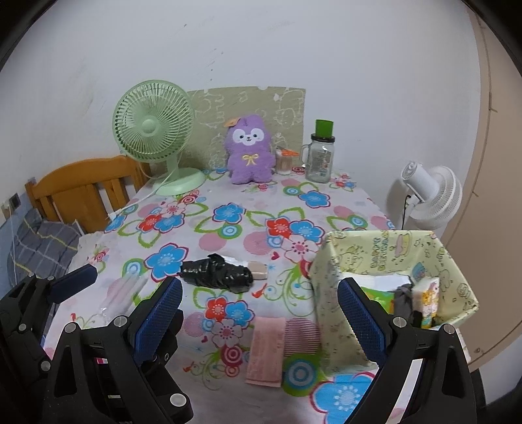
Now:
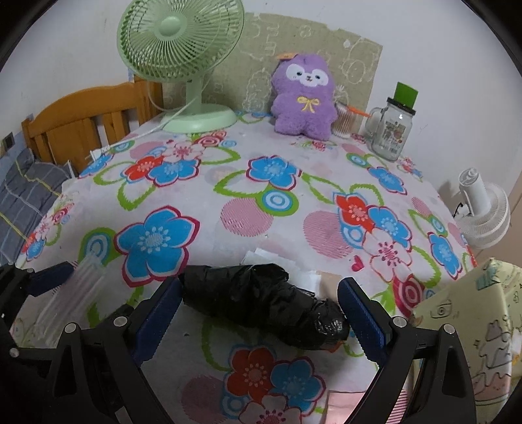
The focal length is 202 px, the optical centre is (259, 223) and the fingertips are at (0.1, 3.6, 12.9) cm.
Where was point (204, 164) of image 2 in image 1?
[187, 216]
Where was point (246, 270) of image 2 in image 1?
[207, 259]
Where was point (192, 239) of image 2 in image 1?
[186, 256]
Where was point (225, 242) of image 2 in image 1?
[202, 255]
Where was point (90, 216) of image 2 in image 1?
[124, 254]
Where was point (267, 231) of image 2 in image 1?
[223, 247]
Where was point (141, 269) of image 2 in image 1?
[161, 274]
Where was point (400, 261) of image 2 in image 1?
[308, 250]
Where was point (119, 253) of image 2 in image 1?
[148, 268]
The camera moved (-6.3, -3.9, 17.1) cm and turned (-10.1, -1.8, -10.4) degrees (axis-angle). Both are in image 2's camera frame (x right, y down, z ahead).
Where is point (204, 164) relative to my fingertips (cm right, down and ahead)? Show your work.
In image 1: (187, 216)
Lens distortion: small
With the camera's turn undone = (187, 216) rotated by (10.1, 1.8, 10.4) degrees = (198, 168)
Shift in x = 198 − 204 = -6 px, too small to triangulate
Depth by eye ≈ 26.7 cm
Right of the camera ≈ -7.7 cm
Down from the camera ≈ -8.2 cm
Offset = (right, down, depth) − fingertips = (-7.7, -8.2, 26.7) − (0.1, 3.6, 12.9) = (-7.8, -11.8, 13.8) cm
Is that point where the fingertips would close? no
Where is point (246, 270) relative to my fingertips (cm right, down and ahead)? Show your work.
In image 1: (207, 259)
Lens distortion: small
With the camera's turn undone = (207, 259) rotated by (10.1, 1.8, 10.4) degrees = (212, 214)
Shift in y = 214 − 270 = -56 px
Pixels from centre = 214 − 223 = -9 px
Depth = (focal length × move down − pixels from centre × move ahead) ÷ shift = (202 × (-3.9) − (-9) × 17.1) ÷ (-56) = (-787.8 − (-153.9)) ÷ (-56) = -633.9 ÷ (-56) = 11.3 cm
Right of the camera = (x − centre x) × depth ÷ focal length = (246 − 259) × 11.3 ÷ 202 = -0.7 cm
Down from the camera = (y − centre y) × depth ÷ focal length = (270 − 223) × 11.3 ÷ 202 = 2.6 cm
Offset = (right, down, depth) − fingertips = (-0.7, 2.6, 11.3) − (0.1, 3.6, 12.9) = (-0.8, -1.0, -1.6) cm
Is that point where the fingertips would close? maybe
